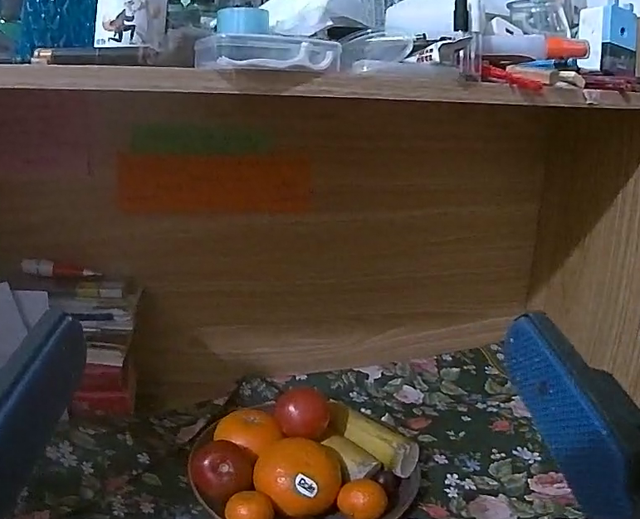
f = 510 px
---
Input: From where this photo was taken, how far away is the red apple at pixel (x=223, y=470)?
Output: 36.3 cm
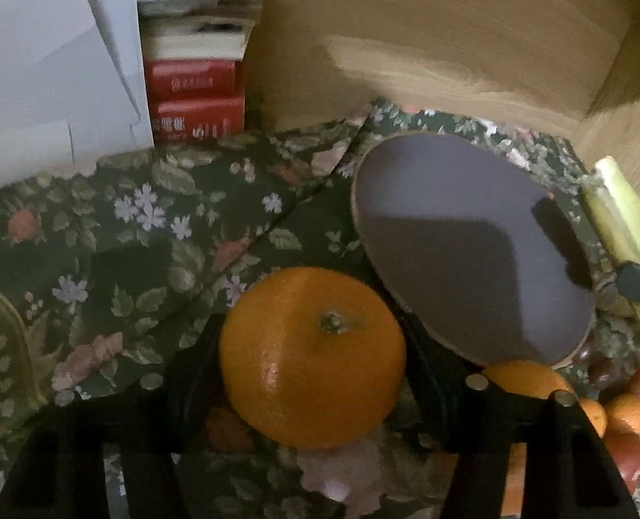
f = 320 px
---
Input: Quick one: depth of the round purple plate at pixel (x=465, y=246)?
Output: 18.9 cm
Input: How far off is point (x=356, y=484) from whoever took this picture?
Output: 10.4 cm
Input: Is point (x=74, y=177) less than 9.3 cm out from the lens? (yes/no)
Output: no
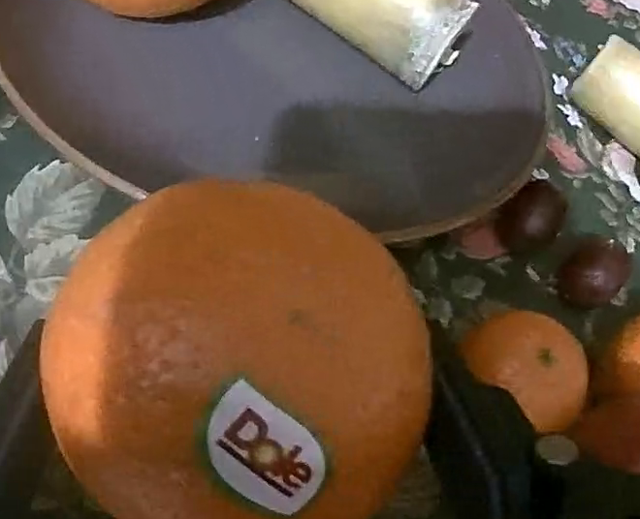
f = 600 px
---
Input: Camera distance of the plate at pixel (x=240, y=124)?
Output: 16.4 cm
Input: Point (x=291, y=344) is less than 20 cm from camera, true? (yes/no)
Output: yes
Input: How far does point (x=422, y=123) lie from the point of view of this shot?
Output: 18.6 cm
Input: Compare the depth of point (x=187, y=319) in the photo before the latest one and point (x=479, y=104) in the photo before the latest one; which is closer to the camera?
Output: point (x=187, y=319) in the photo before the latest one
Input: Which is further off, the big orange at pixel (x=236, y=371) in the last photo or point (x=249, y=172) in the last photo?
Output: point (x=249, y=172) in the last photo
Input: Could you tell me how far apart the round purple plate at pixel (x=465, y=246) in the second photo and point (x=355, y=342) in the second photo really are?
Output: 13.4 cm
